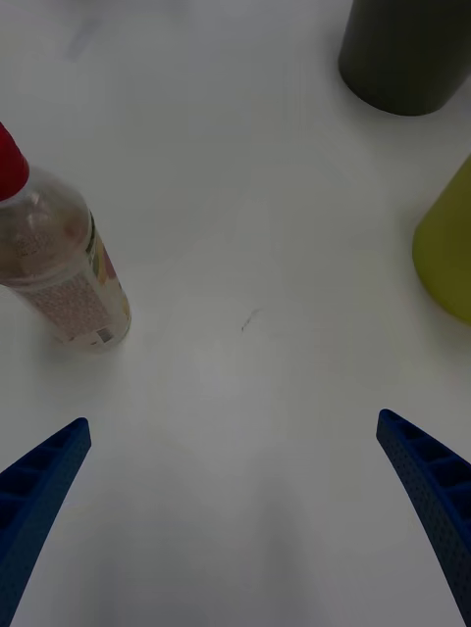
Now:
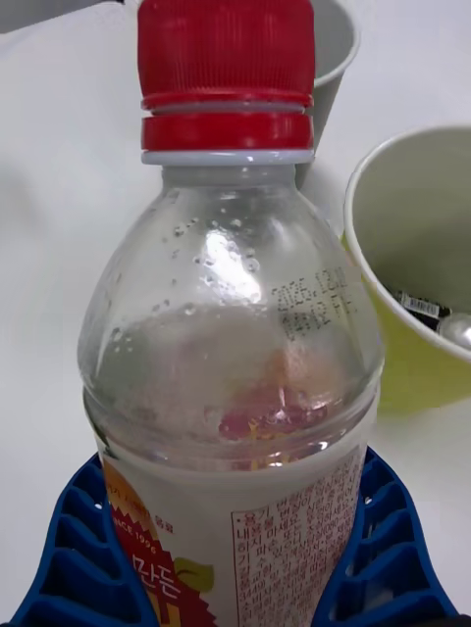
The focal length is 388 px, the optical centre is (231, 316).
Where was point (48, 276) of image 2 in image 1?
[174, 62]
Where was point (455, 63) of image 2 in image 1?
out of view
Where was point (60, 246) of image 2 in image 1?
[195, 42]
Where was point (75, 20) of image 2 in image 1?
out of view
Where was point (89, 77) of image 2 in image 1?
out of view
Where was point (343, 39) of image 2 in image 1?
out of view
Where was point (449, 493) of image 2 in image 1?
out of view
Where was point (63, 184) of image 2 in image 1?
out of view
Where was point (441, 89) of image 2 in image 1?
out of view
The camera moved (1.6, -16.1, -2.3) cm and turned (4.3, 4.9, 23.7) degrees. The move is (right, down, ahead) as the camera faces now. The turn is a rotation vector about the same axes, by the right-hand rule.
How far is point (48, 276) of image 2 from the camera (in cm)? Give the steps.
In image 1: (174, 62)
Lens distortion: too large to triangulate
Depth ≈ 49.3 cm
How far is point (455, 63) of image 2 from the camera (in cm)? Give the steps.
In image 1: out of view, so can't triangulate
Depth ≈ 69.5 cm
